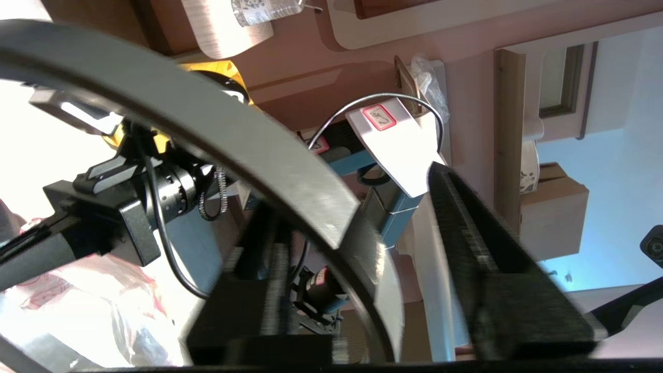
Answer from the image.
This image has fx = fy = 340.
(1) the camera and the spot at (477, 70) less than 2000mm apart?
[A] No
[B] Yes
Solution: [B] Yes
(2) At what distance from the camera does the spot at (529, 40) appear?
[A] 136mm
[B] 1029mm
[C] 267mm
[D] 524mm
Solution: [B] 1029mm
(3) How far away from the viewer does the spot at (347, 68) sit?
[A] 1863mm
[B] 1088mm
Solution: [B] 1088mm
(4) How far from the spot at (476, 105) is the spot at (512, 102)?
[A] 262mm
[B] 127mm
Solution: [B] 127mm
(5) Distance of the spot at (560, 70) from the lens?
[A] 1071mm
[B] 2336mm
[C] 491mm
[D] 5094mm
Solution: [A] 1071mm
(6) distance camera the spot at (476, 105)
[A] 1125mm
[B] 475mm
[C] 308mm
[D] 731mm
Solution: [A] 1125mm
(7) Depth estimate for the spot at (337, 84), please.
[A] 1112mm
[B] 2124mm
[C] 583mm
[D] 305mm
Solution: [A] 1112mm
